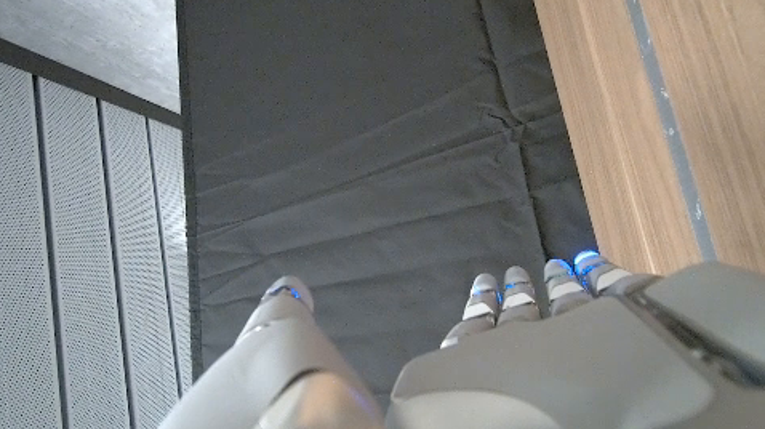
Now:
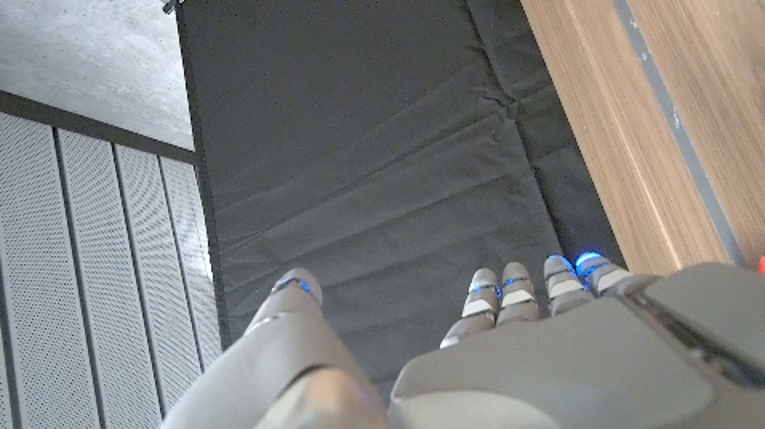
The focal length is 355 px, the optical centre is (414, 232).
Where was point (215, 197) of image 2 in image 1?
[198, 177]
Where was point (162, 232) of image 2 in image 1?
[143, 202]
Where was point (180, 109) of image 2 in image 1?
[172, 72]
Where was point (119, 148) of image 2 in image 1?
[104, 105]
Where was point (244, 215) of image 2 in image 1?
[227, 201]
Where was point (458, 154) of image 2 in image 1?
[456, 171]
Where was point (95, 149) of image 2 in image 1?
[78, 104]
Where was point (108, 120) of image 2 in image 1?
[94, 74]
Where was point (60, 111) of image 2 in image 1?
[42, 58]
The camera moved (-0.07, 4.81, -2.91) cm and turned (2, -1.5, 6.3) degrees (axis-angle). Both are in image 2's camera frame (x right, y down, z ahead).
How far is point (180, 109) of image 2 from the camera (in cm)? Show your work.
In image 1: (172, 72)
Lens distortion: small, but non-square pixels can throw off triangulation
Estimated depth ~ 159.8 cm
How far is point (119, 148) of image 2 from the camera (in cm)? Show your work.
In image 1: (104, 105)
Lens distortion: small, but non-square pixels can throw off triangulation
Estimated depth ~ 154.2 cm
